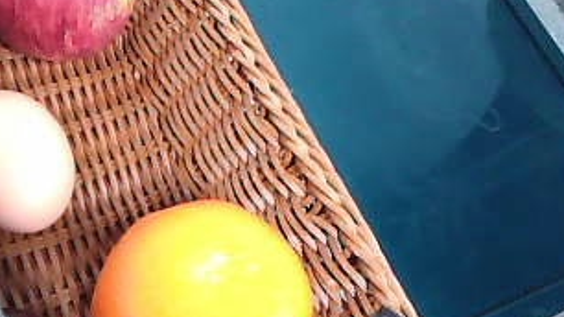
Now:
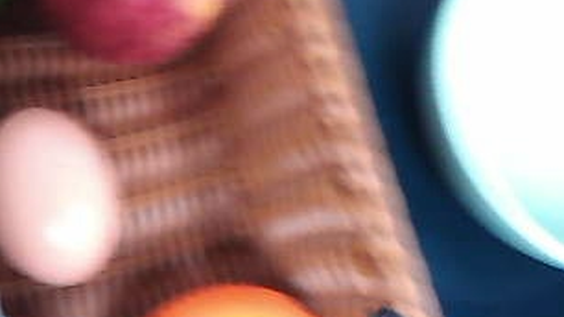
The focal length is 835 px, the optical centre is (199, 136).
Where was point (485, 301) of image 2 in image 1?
[409, 226]
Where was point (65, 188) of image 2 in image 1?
[28, 141]
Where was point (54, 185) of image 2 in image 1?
[18, 138]
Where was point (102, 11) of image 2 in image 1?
out of view
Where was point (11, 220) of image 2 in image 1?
out of view
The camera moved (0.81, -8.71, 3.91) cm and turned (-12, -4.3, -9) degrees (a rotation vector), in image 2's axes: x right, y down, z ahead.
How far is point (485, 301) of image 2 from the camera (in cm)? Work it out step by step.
Match in image 1: (409, 226)
Lens distortion: small
Without the rotation = (409, 226) rotated by (12, 4.3, 9) degrees = (473, 89)
Disparity in y = 89 - 301 = -212 px
Pixels from centre = 89 - 136 = -47 px
Depth = (focal length * move down - pixels from centre * move ahead) / disparity = (835 * (-8.71) - (-47) * 3.91) / (-212) = (-7272.85 - (-183.77)) / (-212) = -7089.08 / (-212) = 33.4 cm
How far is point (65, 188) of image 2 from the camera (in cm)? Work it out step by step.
Match in image 1: (28, 141)
Lens distortion: small
Without the rotation = (28, 141) rotated by (12, 4.3, 9) degrees = (104, -57)
Disparity in y = -57 - 188 = -245 px
Pixels from centre = -57 - 136 = -193 px
Depth = (focal length * move down - pixels from centre * move ahead) / disparity = (835 * (-8.71) - (-193) * 3.91) / (-245) = (-7272.85 - (-754.63)) / (-245) = -6518.22 / (-245) = 26.6 cm
